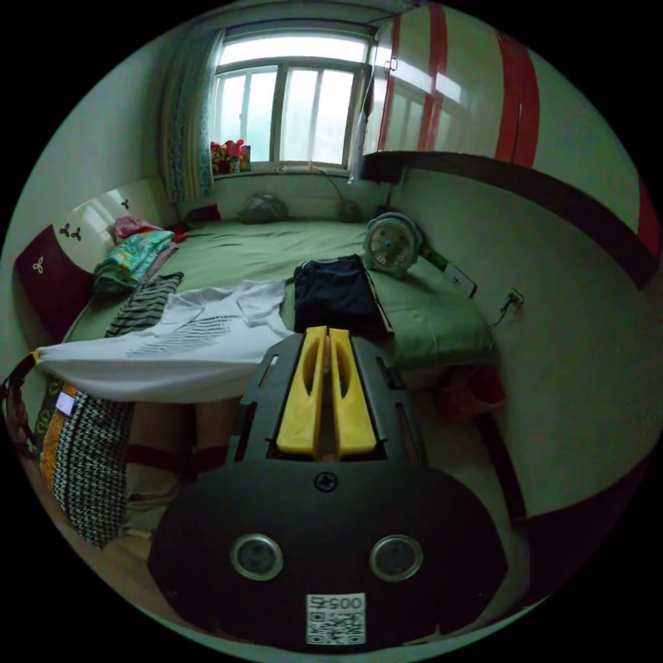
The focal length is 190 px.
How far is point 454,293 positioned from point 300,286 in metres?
0.779

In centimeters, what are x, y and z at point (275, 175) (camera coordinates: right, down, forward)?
(-51.3, -138.3, 129.4)

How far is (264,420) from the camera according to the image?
0.065 metres

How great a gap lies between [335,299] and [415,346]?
312 millimetres

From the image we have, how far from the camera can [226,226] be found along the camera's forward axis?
4.304 ft

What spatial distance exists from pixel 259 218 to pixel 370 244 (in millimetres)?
1074

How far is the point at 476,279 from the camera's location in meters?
0.880

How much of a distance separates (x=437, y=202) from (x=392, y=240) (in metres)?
0.719

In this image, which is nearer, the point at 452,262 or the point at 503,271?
the point at 503,271

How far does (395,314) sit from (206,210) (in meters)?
1.892

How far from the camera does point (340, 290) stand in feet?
1.919

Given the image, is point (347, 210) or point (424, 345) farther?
point (347, 210)

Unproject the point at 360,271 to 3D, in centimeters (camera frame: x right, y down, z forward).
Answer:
(9.5, -23.1, 67.2)

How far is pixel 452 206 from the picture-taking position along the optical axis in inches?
37.18

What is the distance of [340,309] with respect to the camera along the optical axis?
20.99 inches

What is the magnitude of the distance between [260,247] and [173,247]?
2.117 ft

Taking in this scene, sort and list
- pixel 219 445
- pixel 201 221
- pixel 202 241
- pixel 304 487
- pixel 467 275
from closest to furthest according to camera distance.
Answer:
pixel 304 487 < pixel 219 445 < pixel 467 275 < pixel 202 241 < pixel 201 221

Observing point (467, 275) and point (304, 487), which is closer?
point (304, 487)

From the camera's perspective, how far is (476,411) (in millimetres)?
703

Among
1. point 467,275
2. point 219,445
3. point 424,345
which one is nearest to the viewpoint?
point 219,445

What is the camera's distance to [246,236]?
3.793ft

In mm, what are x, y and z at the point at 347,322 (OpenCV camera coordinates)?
(37, -34, 533)

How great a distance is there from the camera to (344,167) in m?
1.490
